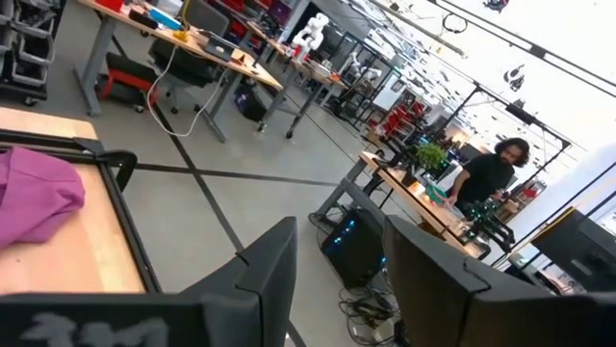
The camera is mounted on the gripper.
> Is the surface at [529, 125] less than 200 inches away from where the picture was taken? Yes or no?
yes
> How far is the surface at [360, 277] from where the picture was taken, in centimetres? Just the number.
247.4
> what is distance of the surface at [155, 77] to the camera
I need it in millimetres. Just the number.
2706
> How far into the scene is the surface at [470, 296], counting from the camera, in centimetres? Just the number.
5.7
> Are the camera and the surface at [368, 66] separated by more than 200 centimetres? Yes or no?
yes
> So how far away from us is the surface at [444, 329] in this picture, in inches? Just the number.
2.6
